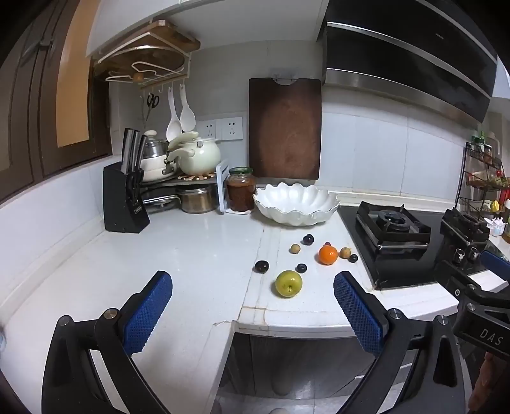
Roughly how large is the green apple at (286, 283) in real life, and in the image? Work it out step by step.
Physical span ≈ 4.8 cm
Opposite edges: (274, 283), (302, 283)
Span in pixels = 302 - 274 = 28 px
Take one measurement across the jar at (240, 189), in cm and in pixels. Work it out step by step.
Physical span ≈ 9.3 cm
Opposite edges: (227, 189), (255, 189)
Span in pixels = 255 - 227 = 28 px
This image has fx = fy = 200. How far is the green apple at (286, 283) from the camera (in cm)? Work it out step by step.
Distance = focal length · physical span / span in pixels = 200 · 4.8 / 28 = 34.3 cm
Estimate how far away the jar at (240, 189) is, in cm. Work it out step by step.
Distance = focal length · physical span / span in pixels = 200 · 9.3 / 28 = 66.4 cm
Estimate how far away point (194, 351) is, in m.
0.229
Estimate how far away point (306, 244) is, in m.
0.483
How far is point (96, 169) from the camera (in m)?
0.539
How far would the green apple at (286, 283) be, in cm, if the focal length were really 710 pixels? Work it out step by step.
Distance = focal length · physical span / span in pixels = 710 · 4.8 / 28 = 121.7 cm
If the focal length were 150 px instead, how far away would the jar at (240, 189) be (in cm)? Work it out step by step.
Distance = focal length · physical span / span in pixels = 150 · 9.3 / 28 = 49.8 cm
